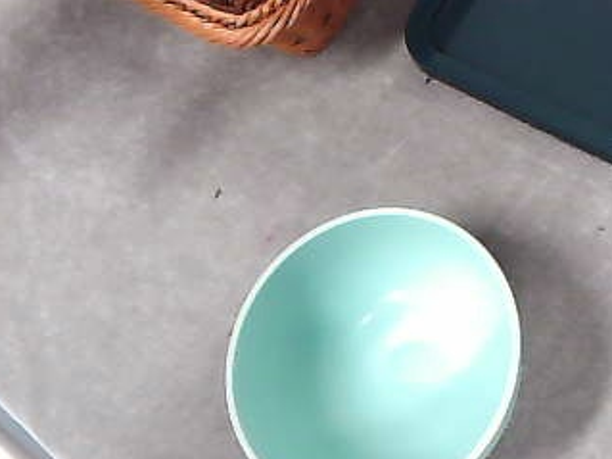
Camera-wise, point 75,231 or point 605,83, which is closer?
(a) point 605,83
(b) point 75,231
a
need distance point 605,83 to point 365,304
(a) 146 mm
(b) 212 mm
a
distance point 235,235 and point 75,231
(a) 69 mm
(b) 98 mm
b
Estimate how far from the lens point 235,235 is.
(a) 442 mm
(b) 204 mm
a
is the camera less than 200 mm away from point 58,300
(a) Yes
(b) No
b
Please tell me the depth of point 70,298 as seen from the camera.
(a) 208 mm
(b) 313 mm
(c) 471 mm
c
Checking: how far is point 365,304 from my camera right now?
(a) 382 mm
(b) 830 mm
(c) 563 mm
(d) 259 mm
a
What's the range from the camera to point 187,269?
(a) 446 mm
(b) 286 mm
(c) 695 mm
a
